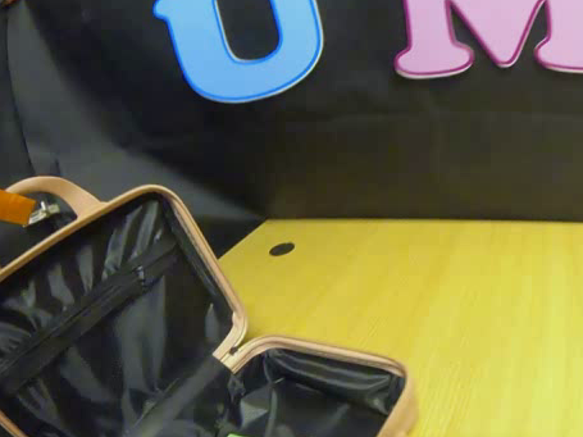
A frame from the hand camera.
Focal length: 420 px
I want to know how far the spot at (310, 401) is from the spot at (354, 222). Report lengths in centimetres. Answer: 50.8 centimetres
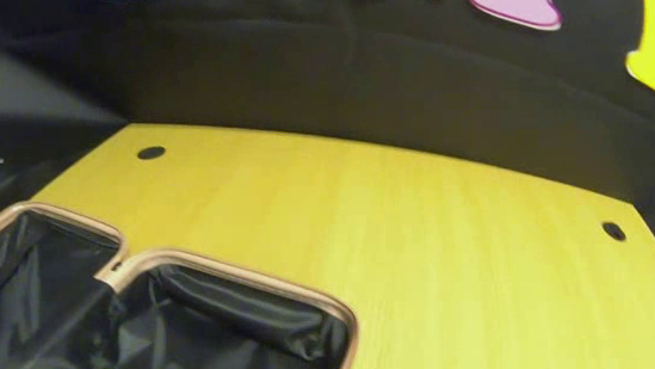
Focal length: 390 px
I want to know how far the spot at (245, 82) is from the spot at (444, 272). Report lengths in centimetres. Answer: 47.2 centimetres
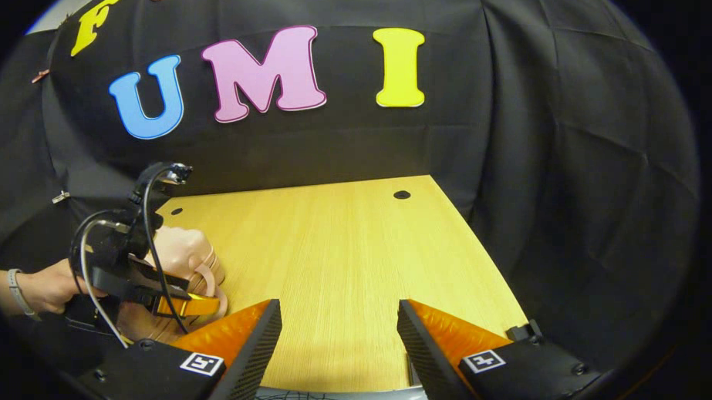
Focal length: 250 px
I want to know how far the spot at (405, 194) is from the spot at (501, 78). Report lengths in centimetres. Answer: 59.4 centimetres
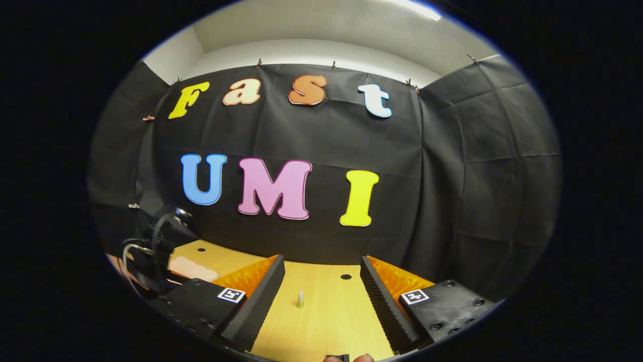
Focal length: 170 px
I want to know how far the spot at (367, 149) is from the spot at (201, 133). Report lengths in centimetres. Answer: 91.0 centimetres
